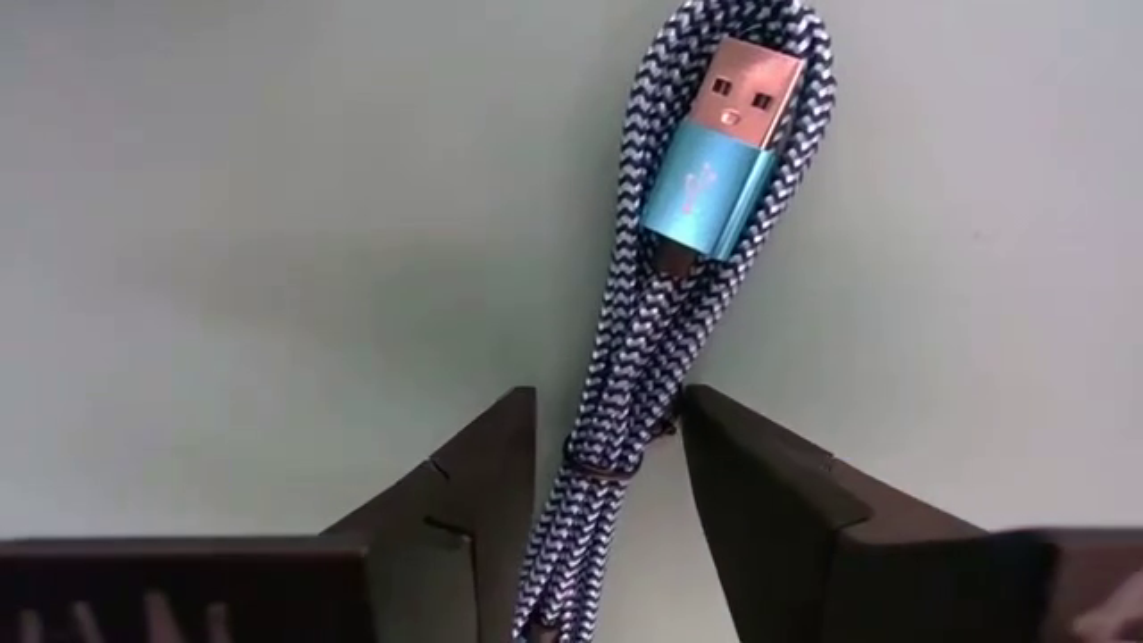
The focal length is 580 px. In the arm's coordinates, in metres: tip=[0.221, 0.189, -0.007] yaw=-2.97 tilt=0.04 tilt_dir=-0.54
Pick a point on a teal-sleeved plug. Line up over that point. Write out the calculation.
Teal-sleeved plug: pixel (711, 181)
Where the gripper would land: (623, 415)
Gap right in the image ≈ 0.012 m
Gap up in the image ≈ 0.045 m
Image right, in the arm's axes = (cos(yaw), sin(yaw)) = (cos(-2.97), sin(-2.97)) = (-0.985, -0.171)
Image up, in the arm's axes = (-sin(yaw), cos(yaw)) = (0.171, -0.985)
Move = gap right × image right + gap up × image up = 0.012 × (-0.985, -0.171) + 0.045 × (0.171, -0.985) = (-0.004, -0.046) m
Target = tip + move = (0.221, 0.189) + (-0.004, -0.046) = (0.217, 0.143) m
Distance to move = √((-0.004)² + (-0.046)²) = 0.046 m
Lined up before moving (within 0.02 m)? 0.046 ≥ 0.02, so no
